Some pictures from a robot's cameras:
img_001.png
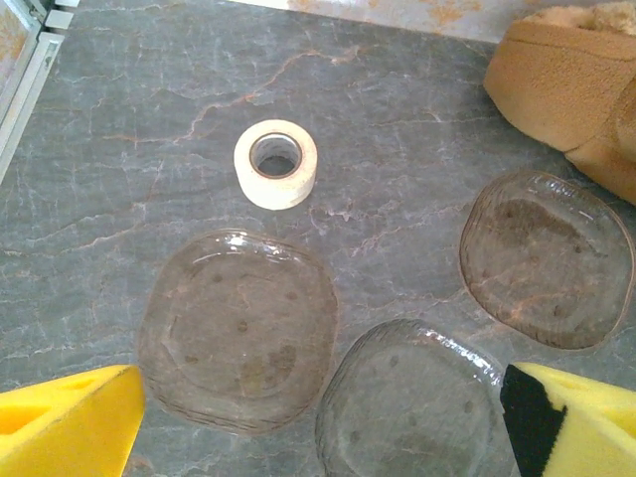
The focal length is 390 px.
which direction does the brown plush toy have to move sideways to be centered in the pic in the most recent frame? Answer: left
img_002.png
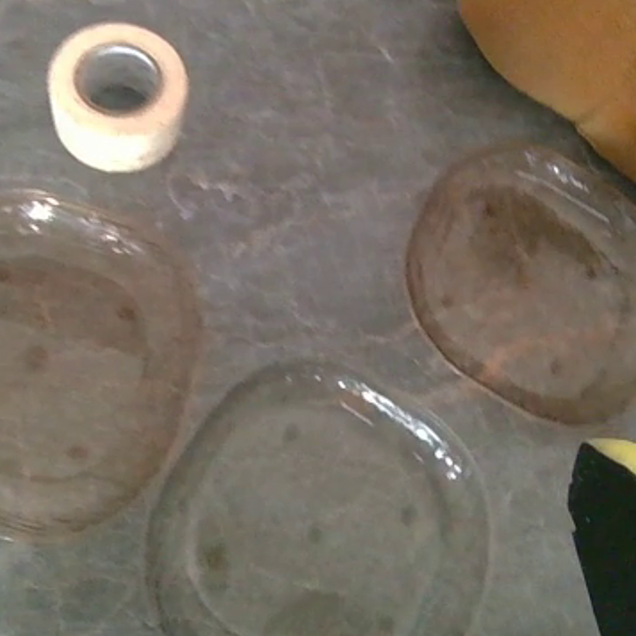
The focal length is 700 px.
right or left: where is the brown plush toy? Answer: right
